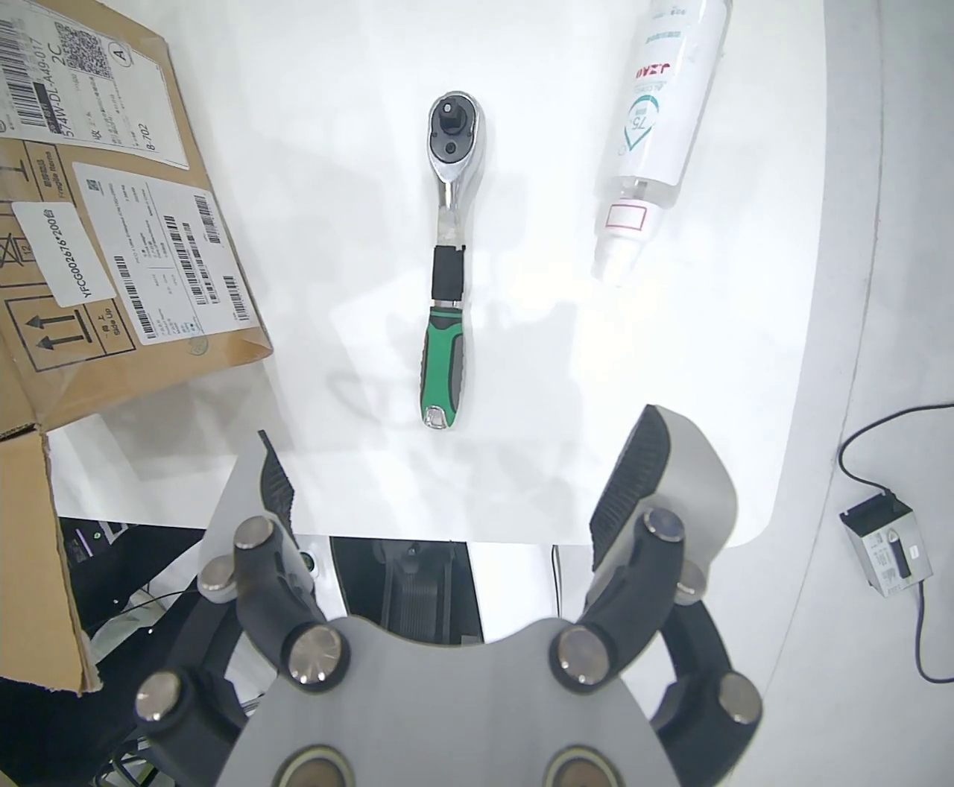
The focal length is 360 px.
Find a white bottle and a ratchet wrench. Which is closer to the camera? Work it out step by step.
White bottle: pixel (680, 36), depth ≈ 14.7 cm
Ratchet wrench: pixel (455, 127), depth ≈ 18.6 cm
Comparison: 14.7 < 18.6
Closer to the camera: white bottle
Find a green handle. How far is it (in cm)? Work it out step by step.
Location: (442, 367)
Endpoints: (437, 428), (446, 307)
Size in the image = √((446 - 437)² + (428 - 307)²) = 121 px
Physical size ≈ 8.6 cm
Distance from the camera = focal length · physical size / size in the image = 360 · 8.6 / 121 = 25.6 cm
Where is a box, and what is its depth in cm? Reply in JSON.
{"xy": [124, 294], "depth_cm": 18.6}
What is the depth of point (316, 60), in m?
0.214
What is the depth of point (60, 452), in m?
0.406
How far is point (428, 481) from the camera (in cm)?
30.2
